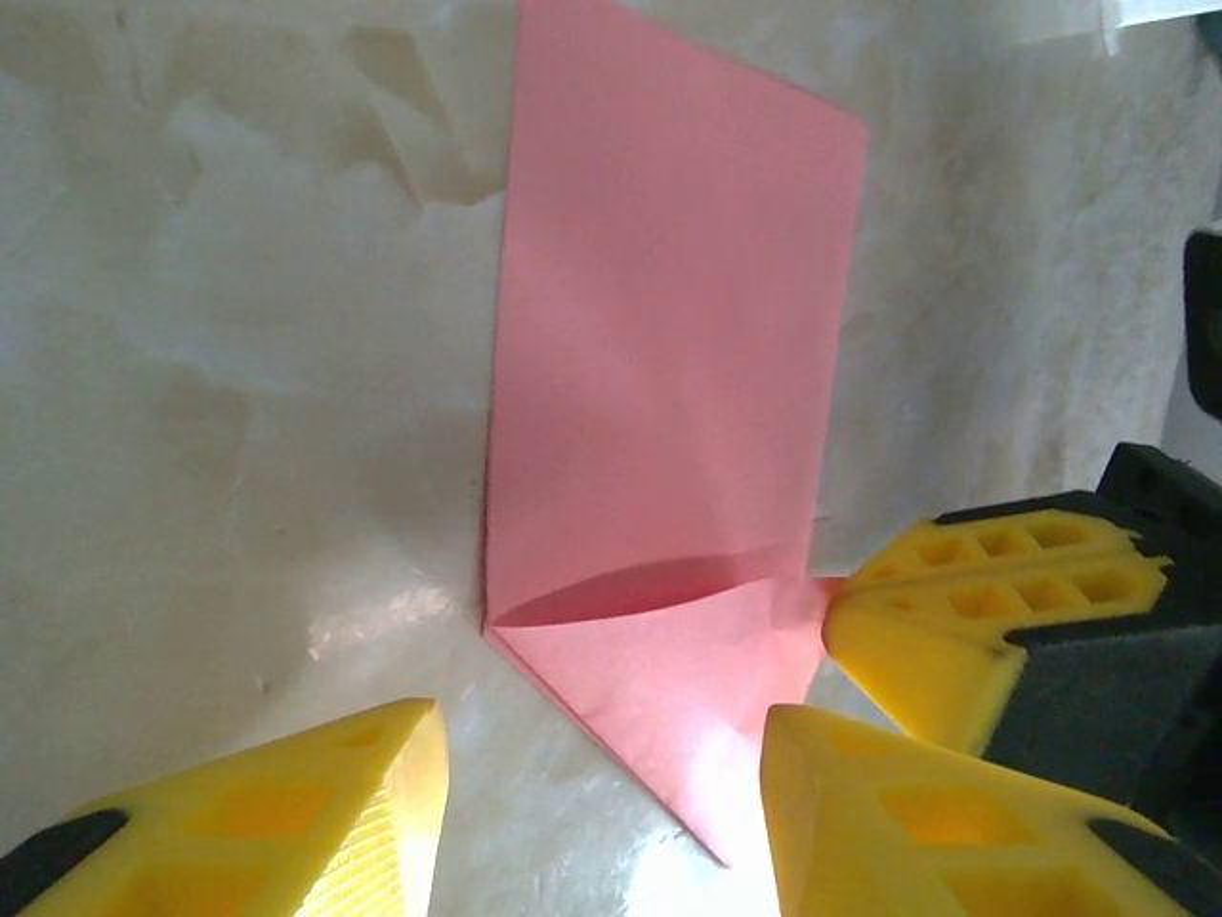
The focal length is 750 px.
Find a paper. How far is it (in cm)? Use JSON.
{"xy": [680, 218], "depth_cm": 13.4}
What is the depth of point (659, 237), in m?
0.132
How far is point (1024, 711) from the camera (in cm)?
14.0
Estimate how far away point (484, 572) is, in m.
0.119
